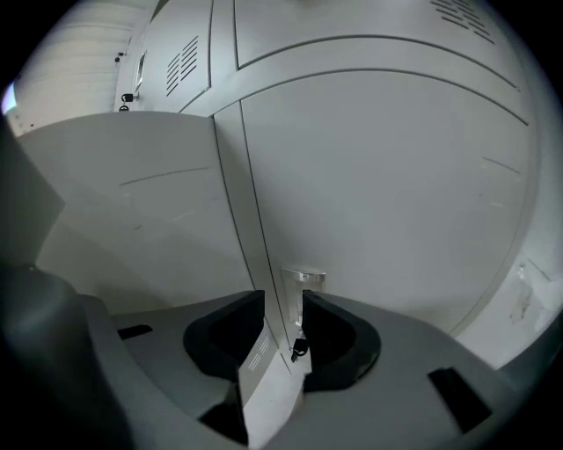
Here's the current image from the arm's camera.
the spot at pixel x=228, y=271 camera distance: 12.0 cm.
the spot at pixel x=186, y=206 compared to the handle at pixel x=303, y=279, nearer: The spot at pixel x=186, y=206.
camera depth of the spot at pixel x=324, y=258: 10.1 cm.
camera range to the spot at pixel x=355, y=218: 8.0 cm.
